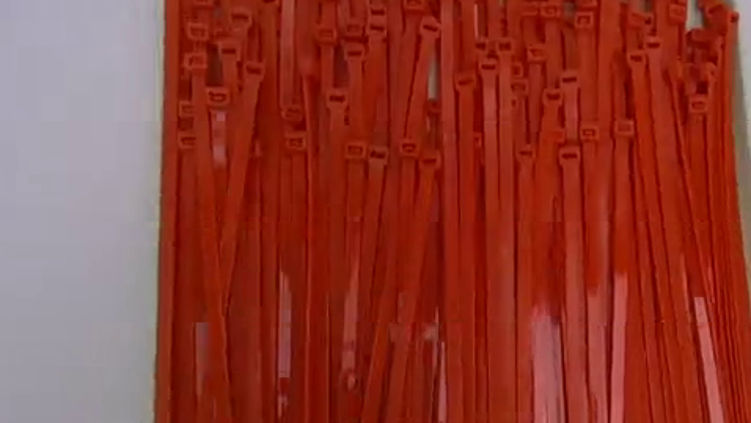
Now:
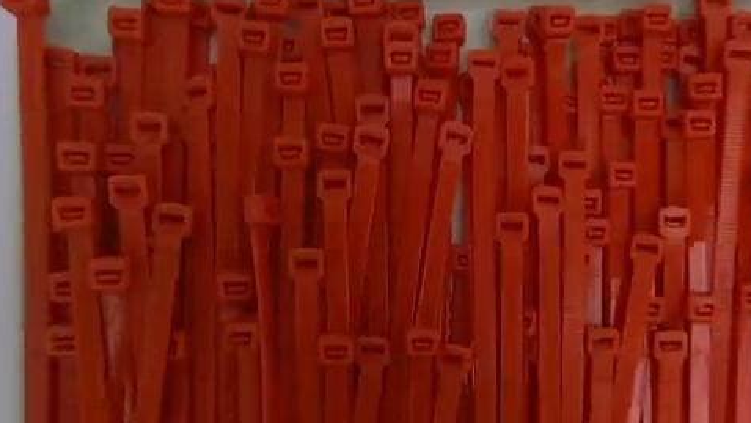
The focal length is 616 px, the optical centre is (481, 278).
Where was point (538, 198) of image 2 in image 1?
[482, 66]
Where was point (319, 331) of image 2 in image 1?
[344, 137]
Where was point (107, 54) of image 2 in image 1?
out of view
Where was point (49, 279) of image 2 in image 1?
[178, 103]
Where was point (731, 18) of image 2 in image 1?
out of view
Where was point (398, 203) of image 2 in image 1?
[394, 67]
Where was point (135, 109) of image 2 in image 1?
[233, 7]
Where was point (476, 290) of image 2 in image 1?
[443, 119]
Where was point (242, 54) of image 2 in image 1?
out of view
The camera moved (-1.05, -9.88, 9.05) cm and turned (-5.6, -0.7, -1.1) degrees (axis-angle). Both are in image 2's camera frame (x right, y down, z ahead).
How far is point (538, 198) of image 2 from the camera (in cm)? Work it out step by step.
Match in image 1: (482, 66)
Lens distortion: small
With the camera's turn undone = (482, 66) rotated by (5.6, 0.7, 1.1) degrees = (495, -4)
Parallax in y = -4 − 198 = -202 px
Pixels from centre = -4 − 278 = -282 px
Depth = (focal length × move down − pixels from centre × move ahead) / parallax = (616 × (-9.88) − (-282) × 9.05) / (-202) = (-6086.08 − (-2552.1)) / (-202) = -3533.98 / (-202) = 17.5 cm
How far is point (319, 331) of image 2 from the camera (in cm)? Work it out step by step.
Match in image 1: (344, 137)
Lens distortion: small
With the camera's turn undone = (344, 137) rotated by (5.6, 0.7, 1.1) degrees = (352, 70)
Parallax in y = 70 − 331 = -261 px
Pixels from centre = 70 − 278 = -208 px
Depth = (focal length × move down − pixels from centre × move ahead) / parallax = (616 × (-9.88) − (-208) × 9.05) / (-261) = (-6086.08 − (-1882.4)) / (-261) = -4203.68 / (-261) = 16.1 cm
